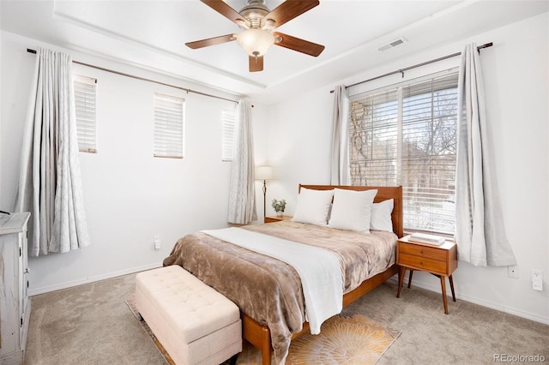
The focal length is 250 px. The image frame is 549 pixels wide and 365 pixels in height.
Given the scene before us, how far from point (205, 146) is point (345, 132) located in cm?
220

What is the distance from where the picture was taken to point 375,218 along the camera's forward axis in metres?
2.90

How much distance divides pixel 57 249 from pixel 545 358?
14.2 ft

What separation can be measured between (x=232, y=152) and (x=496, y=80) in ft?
11.6

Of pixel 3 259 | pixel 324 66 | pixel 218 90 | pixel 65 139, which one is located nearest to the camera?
pixel 3 259

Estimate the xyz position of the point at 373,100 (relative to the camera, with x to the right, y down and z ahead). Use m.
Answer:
(1.36, -1.12, 3.47)

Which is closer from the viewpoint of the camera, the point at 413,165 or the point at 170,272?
the point at 170,272

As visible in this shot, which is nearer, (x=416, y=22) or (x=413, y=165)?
(x=416, y=22)

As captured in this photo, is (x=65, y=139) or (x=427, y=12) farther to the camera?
(x=65, y=139)

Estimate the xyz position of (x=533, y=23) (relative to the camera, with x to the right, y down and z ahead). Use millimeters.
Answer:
(2348, -1445, 2299)

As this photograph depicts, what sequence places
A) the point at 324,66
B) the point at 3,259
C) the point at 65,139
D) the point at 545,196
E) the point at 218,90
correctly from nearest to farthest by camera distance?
the point at 3,259, the point at 545,196, the point at 65,139, the point at 324,66, the point at 218,90

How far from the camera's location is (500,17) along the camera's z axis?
2.31 metres

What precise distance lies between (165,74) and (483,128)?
3.88m

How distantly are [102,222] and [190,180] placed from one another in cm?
127

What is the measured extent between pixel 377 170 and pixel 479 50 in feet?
5.23

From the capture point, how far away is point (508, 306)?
7.78 ft

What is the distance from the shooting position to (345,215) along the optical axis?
290cm

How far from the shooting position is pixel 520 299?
2.31m

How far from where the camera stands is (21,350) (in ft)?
5.49

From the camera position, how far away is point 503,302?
7.87 feet

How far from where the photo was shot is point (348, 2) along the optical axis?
86.1 inches

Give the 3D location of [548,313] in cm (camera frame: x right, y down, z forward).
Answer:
(236, 112, 218)

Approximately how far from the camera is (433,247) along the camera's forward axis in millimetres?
2375
